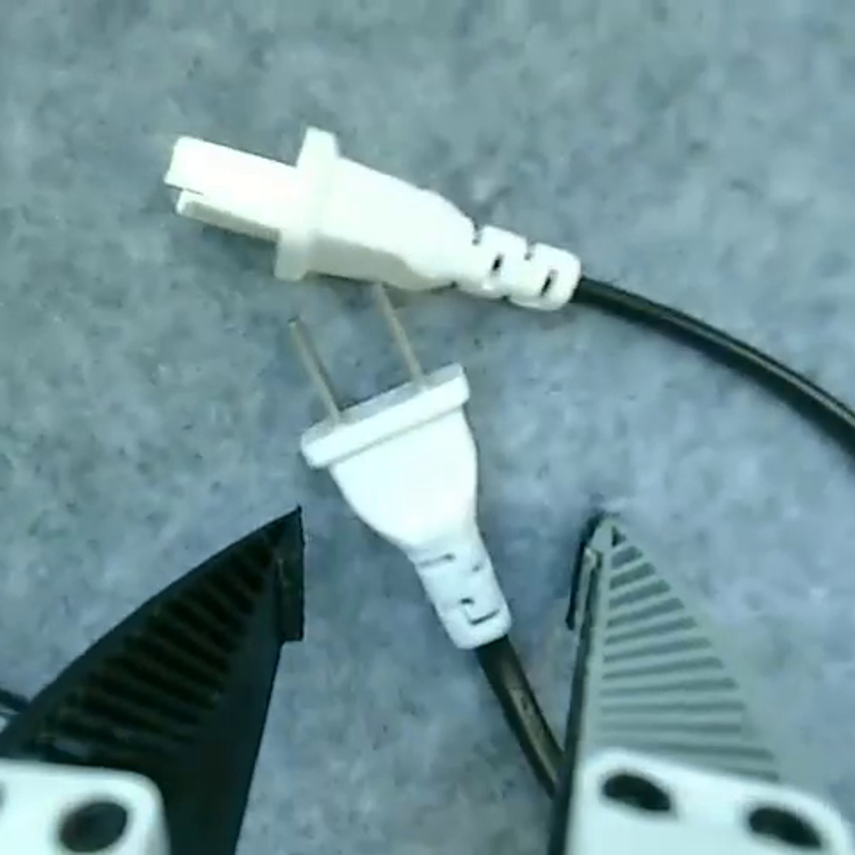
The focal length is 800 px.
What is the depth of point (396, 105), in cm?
10.2
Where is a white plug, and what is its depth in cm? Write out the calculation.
Location: (339, 218)
Edge pixels: (176, 142), (492, 299)
Size in the image = √((492 − 176)² + (299 − 142)²) = 353 px
Real size ≈ 4.6 cm
Distance from the camera = focal length × real size ÷ size in the image = 800 × 4.6 ÷ 353 = 10.4 cm
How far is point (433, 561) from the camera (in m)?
0.113
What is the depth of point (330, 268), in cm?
10.7
